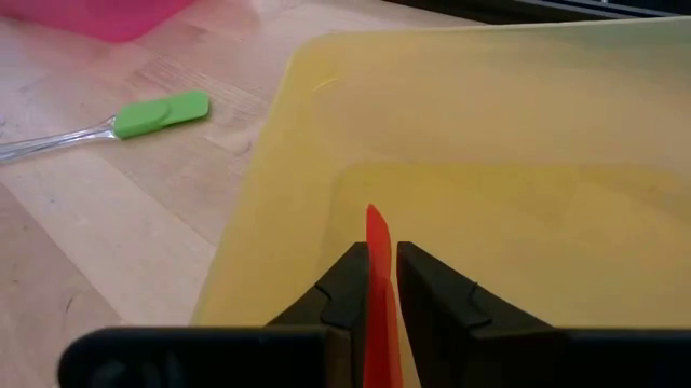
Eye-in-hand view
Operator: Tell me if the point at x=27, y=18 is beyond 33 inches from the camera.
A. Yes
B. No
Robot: B.
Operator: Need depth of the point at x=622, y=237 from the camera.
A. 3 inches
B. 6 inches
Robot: B.
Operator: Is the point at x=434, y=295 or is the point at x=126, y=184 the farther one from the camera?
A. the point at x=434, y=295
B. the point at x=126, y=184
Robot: B.
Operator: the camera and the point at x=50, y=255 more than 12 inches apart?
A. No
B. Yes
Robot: A.
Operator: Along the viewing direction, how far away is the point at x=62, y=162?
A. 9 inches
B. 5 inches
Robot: A.
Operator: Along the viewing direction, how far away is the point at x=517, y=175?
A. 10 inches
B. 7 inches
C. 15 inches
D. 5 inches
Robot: B.
